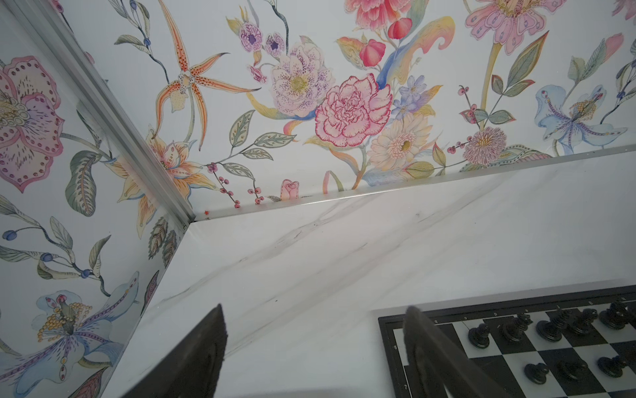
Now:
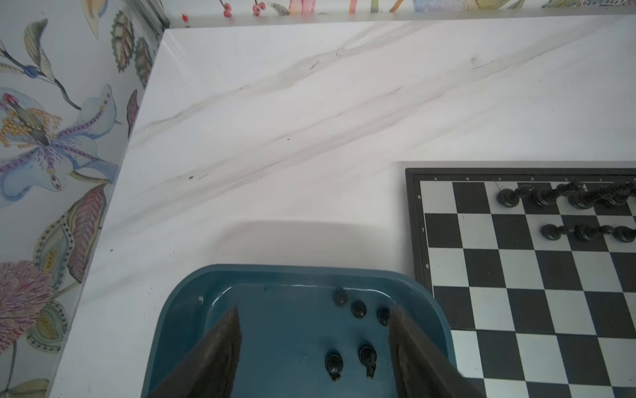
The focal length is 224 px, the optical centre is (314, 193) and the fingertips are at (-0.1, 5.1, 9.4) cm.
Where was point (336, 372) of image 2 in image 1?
out of view
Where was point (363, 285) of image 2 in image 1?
out of view
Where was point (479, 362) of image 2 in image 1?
out of view
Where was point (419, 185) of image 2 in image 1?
[393, 335]
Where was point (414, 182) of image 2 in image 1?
[387, 331]
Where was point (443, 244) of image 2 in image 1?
out of view
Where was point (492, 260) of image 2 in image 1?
out of view
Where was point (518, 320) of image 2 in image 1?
out of view
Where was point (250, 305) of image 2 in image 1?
out of view
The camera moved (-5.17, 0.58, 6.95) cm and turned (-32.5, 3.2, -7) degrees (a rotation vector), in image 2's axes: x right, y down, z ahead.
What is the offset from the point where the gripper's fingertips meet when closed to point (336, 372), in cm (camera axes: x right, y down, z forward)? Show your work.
Same point in image 1: out of view, so can't triangulate
Depth ~ 20.4 cm
Right of the camera ~ 2.0 cm
Down from the camera ~ 15.3 cm
Offset = (right, down, depth) - fingertips = (2.0, 15.3, 20.4) - (-0.1, 5.1, 9.4) = (2.1, 10.2, 11.0) cm
Would the fingertips close on that exact spot? no
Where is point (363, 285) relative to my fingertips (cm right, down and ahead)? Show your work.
Same point in image 1: out of view, so can't triangulate
Depth ~ 24.0 cm
Right of the camera ~ 5.3 cm
Down from the camera ~ 9.2 cm
Offset = (right, down, depth) - fingertips = (5.3, 9.2, 24.0) - (-0.1, 5.1, 9.4) = (5.4, 4.1, 14.6) cm
Would the fingertips close on that exact spot? no
